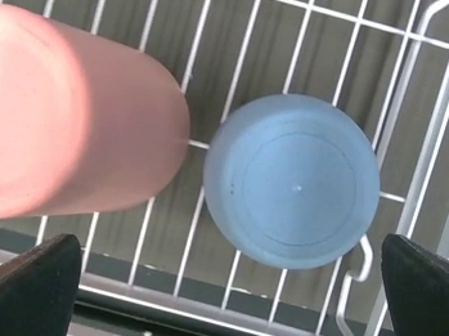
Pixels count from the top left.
how far is the light blue cup in front of gripper along the direction its pointing
Ignoring sideways offset, the light blue cup is ahead of the fingertips along the approach axis by 2.2 centimetres.
How much lateral travel brings the tool tip in line with the light blue cup?
The off-center distance of the light blue cup from the gripper centerline is 1.9 centimetres to the right.
